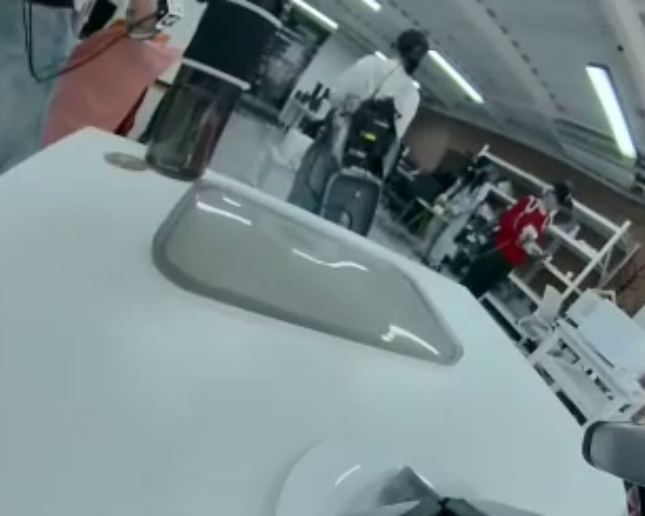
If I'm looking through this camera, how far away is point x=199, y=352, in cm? It's about 21.3 centimetres away.
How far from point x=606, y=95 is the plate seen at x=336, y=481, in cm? Estimated: 335.6 centimetres.
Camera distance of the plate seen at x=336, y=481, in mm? Around 152 millimetres.
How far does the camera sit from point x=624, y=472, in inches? 2.8 inches from the camera.
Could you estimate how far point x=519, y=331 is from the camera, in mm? Close to 2992 millimetres.
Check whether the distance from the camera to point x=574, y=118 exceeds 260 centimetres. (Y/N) Y
